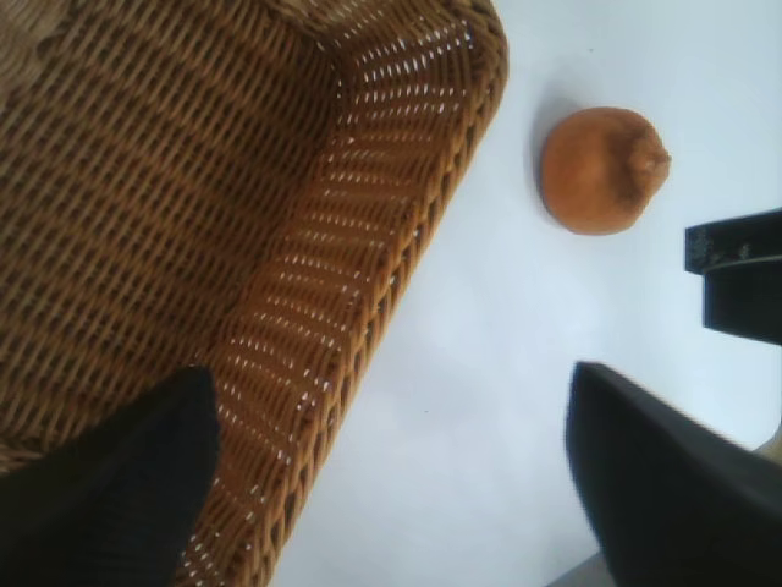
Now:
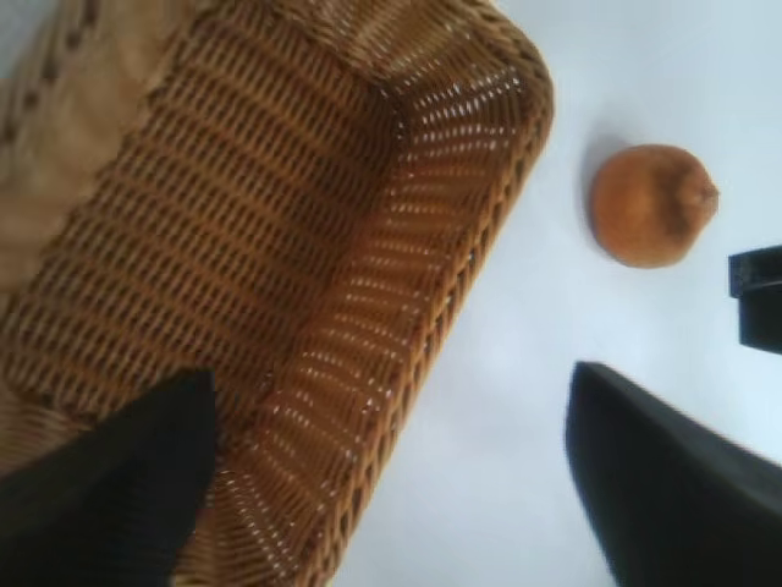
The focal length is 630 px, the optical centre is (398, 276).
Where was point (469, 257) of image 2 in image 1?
[415, 233]
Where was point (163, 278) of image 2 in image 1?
[61, 260]
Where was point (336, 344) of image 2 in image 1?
[268, 329]
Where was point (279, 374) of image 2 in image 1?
[202, 364]
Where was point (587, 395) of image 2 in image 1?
on the gripper
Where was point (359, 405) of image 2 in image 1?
[293, 399]
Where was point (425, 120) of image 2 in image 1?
[367, 78]
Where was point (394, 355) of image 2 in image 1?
[331, 342]
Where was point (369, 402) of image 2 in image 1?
[304, 397]
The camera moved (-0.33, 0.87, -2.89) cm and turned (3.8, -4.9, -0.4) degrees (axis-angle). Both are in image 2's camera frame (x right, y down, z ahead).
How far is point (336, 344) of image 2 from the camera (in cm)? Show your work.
In image 1: (268, 329)
Lens distortion: small
With the camera's turn undone = (268, 329) rotated by (-3.8, 4.9, 0.4) degrees = (322, 370)
Shift in y = 370 − 344 = 26 px
Pixels from centre = 370 − 276 = 94 px
Depth = (focal length × move down − pixels from centre × move ahead) ÷ shift = (630 × 0.87 − 94 × (-2.89)) ÷ 26 = (548.1 − (-271.66)) ÷ 26 = 819.76 ÷ 26 = 31.5 cm
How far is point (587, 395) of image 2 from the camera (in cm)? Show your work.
In image 1: it moves with the camera, so can't triangulate
Estimated depth ≈ 11.2 cm
